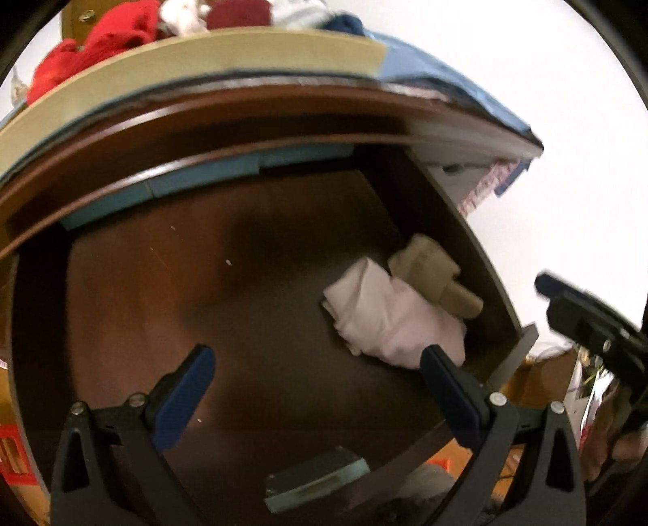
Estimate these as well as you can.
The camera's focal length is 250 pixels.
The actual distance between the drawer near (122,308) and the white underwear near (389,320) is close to 233 millimeters.
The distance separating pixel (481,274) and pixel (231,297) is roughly 212 millimeters.
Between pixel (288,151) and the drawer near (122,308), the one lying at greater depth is pixel (288,151).
